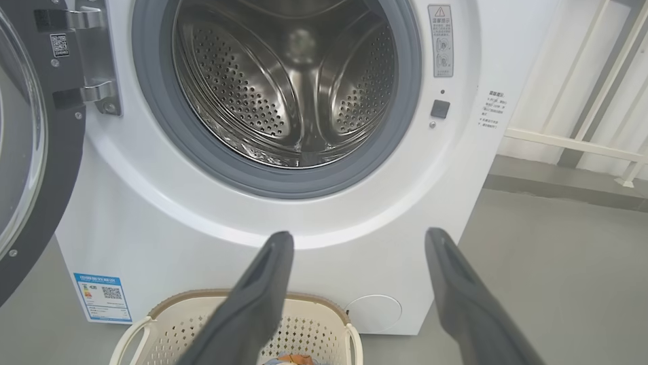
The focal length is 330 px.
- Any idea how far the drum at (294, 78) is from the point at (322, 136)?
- ~5.0 in
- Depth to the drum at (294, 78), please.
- ~26.3 in
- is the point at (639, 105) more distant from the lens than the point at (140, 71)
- yes
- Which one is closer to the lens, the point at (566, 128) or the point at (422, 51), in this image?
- the point at (422, 51)
